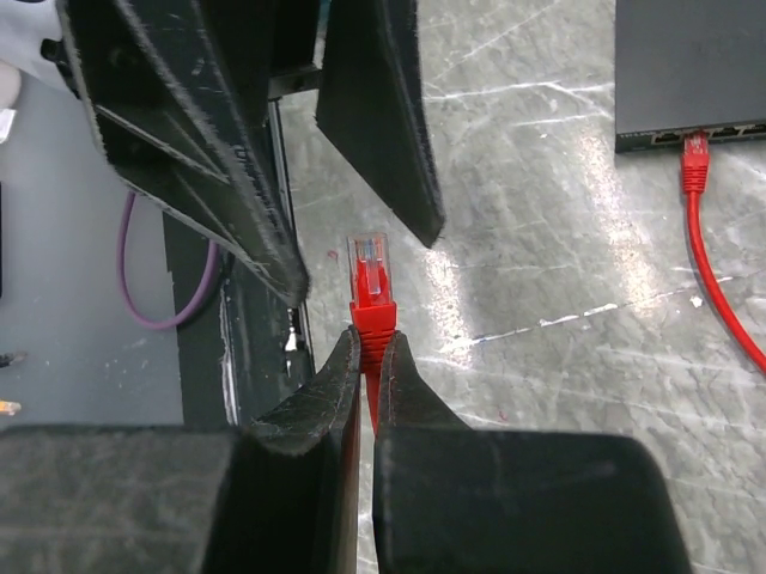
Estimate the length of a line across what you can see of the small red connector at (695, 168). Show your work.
Real size ≈ 3.4 cm
Endpoints: (695, 134), (695, 193)
Size in pixels = 193 - 134 = 59 px
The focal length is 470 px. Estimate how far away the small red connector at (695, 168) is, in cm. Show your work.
Depth = focal length * real size / size in pixels = 470 * 3.4 / 59 = 27.1 cm
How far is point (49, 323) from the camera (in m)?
0.494
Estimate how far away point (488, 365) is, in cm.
30.6
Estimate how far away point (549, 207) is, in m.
0.310
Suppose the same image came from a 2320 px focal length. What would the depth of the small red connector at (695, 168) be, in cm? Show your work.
Depth = focal length * real size / size in pixels = 2320 * 3.4 / 59 = 133.7 cm
